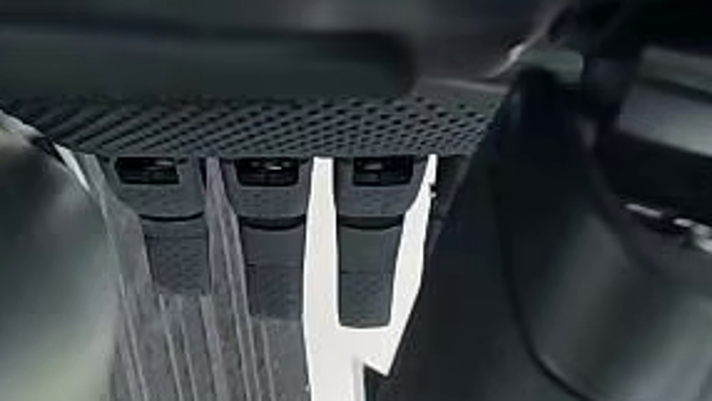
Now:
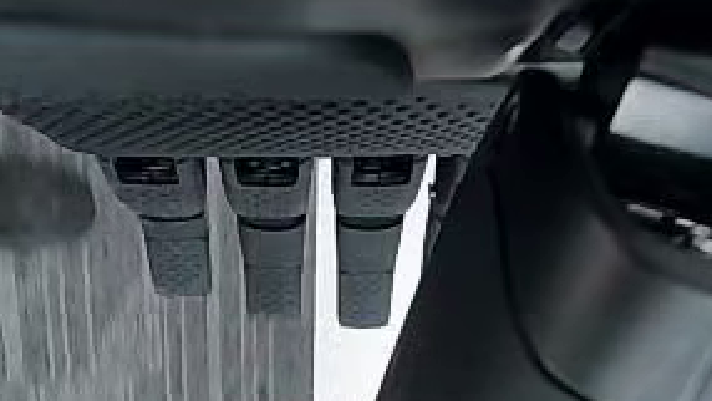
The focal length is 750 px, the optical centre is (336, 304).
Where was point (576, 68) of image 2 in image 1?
on the gripper
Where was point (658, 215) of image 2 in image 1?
on the gripper
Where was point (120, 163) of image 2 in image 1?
on the gripper
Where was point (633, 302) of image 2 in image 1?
on the gripper
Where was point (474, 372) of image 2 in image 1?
on the gripper
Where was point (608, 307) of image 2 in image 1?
on the gripper
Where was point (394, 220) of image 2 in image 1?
on the gripper
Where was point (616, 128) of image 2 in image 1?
on the gripper
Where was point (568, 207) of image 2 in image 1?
on the gripper
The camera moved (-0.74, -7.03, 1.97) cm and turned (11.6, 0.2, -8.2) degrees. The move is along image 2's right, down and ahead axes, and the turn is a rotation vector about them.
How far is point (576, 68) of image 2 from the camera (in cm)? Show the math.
Match in image 1: it moves with the camera, so can't triangulate
Estimated depth ≈ 6.1 cm
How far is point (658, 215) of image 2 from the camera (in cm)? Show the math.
Match in image 1: it moves with the camera, so can't triangulate
Estimated depth ≈ 5.7 cm
